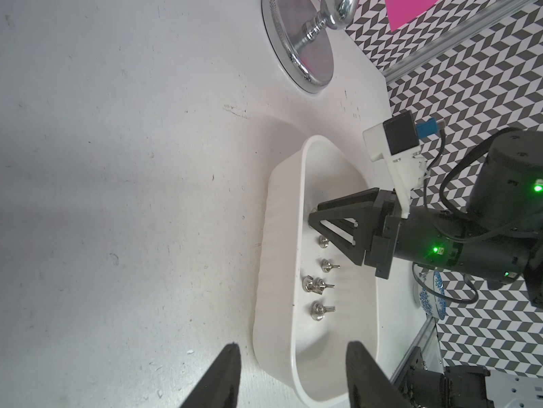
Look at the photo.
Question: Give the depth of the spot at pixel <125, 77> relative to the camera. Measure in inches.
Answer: Roughly 7.2 inches.

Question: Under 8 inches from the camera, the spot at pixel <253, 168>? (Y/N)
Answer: N.

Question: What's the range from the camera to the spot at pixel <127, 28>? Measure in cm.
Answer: Roughly 19.3 centimetres.

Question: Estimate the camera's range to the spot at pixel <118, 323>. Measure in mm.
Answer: Roughly 151 millimetres.

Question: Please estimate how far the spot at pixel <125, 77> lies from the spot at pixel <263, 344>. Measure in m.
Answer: Roughly 0.234 metres.

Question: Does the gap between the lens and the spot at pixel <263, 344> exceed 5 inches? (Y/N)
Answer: Y.

